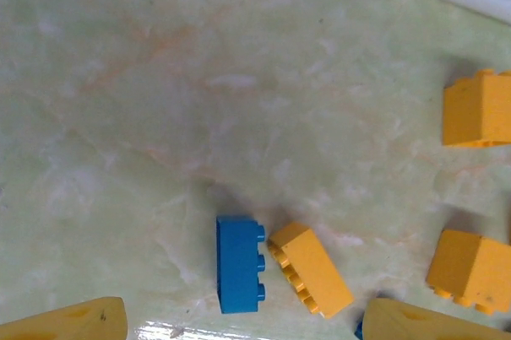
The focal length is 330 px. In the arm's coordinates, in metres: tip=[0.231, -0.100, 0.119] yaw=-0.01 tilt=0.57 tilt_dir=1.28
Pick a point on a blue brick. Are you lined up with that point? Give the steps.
Blue brick: at (239, 262)
Spot straight below the gripper: (219, 253)
Gap right in the image ≈ 0.011 m
Gap up in the image ≈ -0.005 m
Image right, in the arm's axes = (cos(yaw), sin(yaw)) = (cos(-0.01), sin(-0.01)) = (1.000, -0.010)
Image up, in the arm's axes = (-sin(yaw), cos(yaw)) = (0.010, 1.000)
Move = gap right × image right + gap up × image up = 0.011 × (1.000, -0.010) + (-0.005) × (0.010, 1.000) = (0.011, -0.005) m
Target = tip + move = (0.231, -0.100) + (0.011, -0.005) = (0.242, -0.105) m
Length of the move = √(0.011² + (-0.005)²) = 0.012 m
Lined up (within 0.02 m)? 0.012 < 0.02, so yes
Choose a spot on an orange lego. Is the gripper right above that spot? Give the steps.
Orange lego: at (296, 247)
Spot straight below the gripper: (219, 253)
Gap right in the image ≈ 0.041 m
Gap up in the image ≈ 0.002 m
Image right, in the arm's axes = (cos(yaw), sin(yaw)) = (cos(-0.01), sin(-0.01)) = (1.000, -0.010)
Image up, in the arm's axes = (-sin(yaw), cos(yaw)) = (0.010, 1.000)
Move = gap right × image right + gap up × image up = 0.041 × (1.000, -0.010) + 0.002 × (0.010, 1.000) = (0.041, 0.002) m
Target = tip + move = (0.231, -0.100) + (0.041, 0.002) = (0.272, -0.098) m
Length of the move = √(0.041² + 0.002²) = 0.041 m
Lined up (within 0.02 m)? 0.041 ≥ 0.02, so no
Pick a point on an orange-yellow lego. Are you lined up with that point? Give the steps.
Orange-yellow lego: at (478, 101)
Spot straight below the gripper: (219, 253)
Gap right in the image ≈ 0.151 m
Gap up in the image ≈ 0.086 m
Image right, in the arm's axes = (cos(yaw), sin(yaw)) = (cos(-0.01), sin(-0.01)) = (1.000, -0.010)
Image up, in the arm's axes = (-sin(yaw), cos(yaw)) = (0.010, 1.000)
Move = gap right × image right + gap up × image up = 0.151 × (1.000, -0.010) + 0.086 × (0.010, 1.000) = (0.152, 0.084) m
Target = tip + move = (0.231, -0.100) + (0.152, 0.084) = (0.383, -0.016) m
Length of the move = √(0.152² + 0.084²) = 0.174 m
Lined up (within 0.02 m)? 0.174 ≥ 0.02, so no
